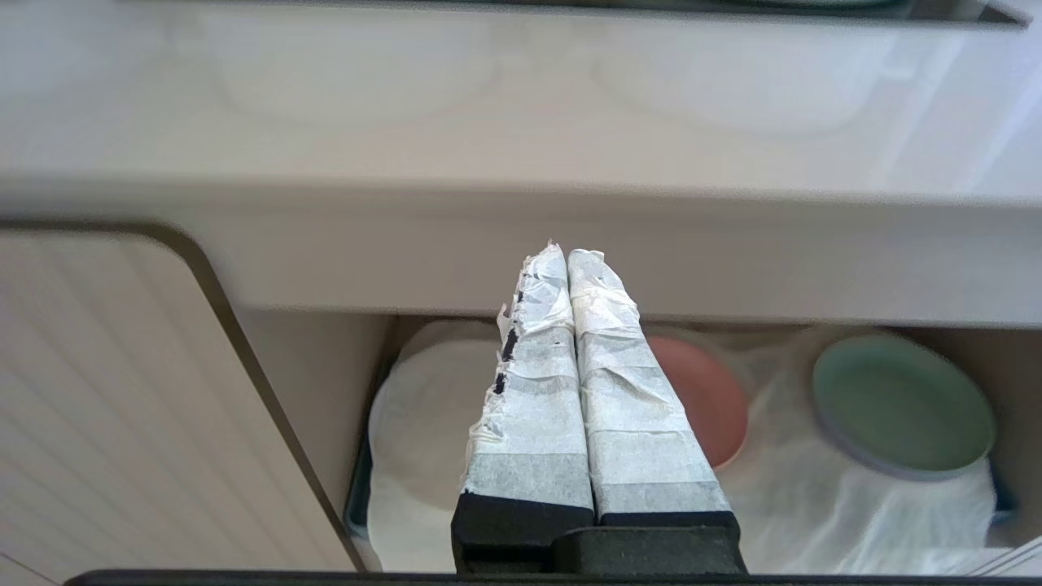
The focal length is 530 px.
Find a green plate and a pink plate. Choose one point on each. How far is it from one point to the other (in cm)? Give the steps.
Green plate: pixel (900, 407), depth ≈ 67.6 cm
Pink plate: pixel (699, 399), depth ≈ 69.7 cm
Gap across the image ≈ 25.3 cm
Depth gap = 69.7 - 67.6 = 2.1 cm
Distance = sqrt(gap across the image^2 + depth gap^2) = sqrt(25.3^2 + 2.1^2) = 25.4 cm
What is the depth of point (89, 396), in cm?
39.7
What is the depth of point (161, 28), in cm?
39.9
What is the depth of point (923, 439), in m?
0.64
